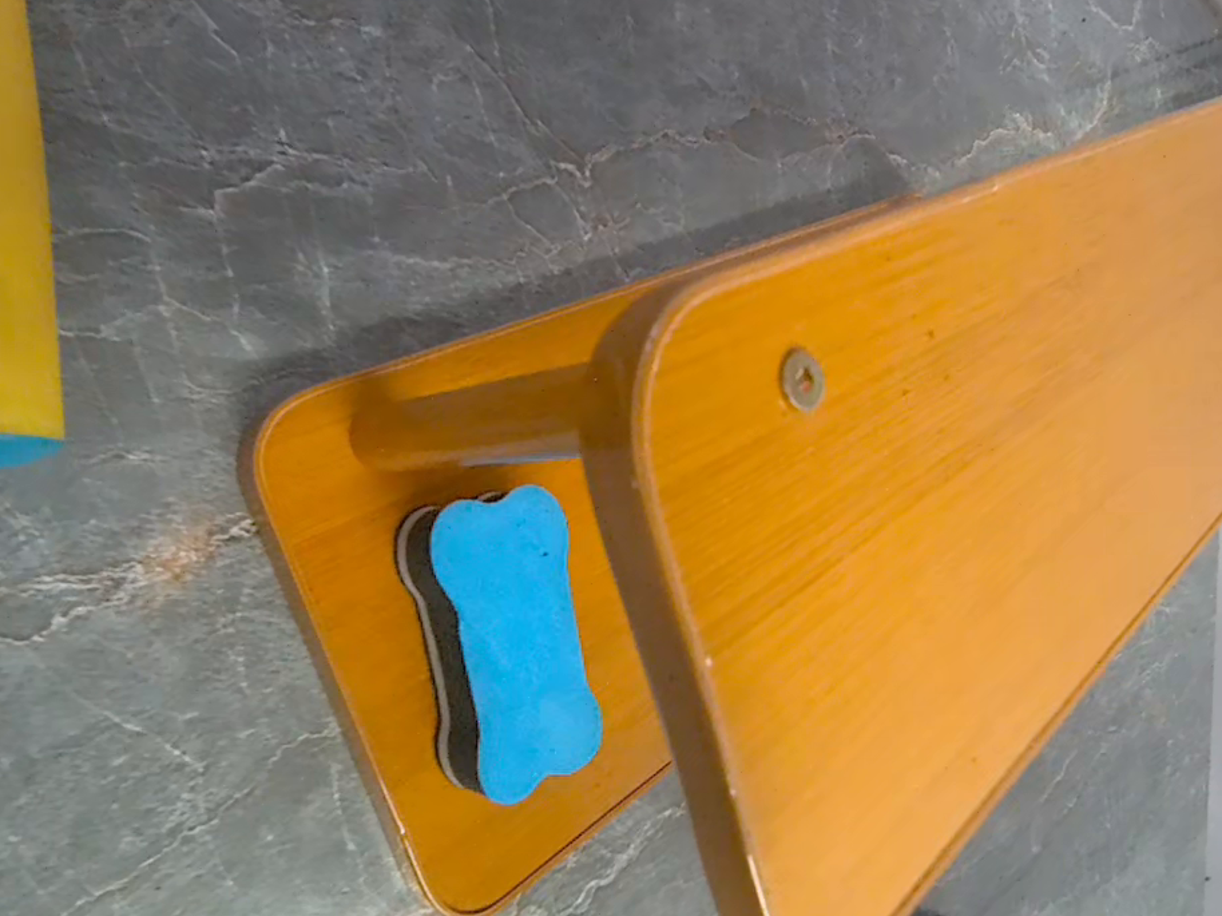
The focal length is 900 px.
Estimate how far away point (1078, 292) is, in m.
0.18
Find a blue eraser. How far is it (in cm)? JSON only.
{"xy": [485, 550], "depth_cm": 21.6}
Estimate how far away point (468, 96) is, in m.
0.24
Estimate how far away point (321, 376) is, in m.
0.22
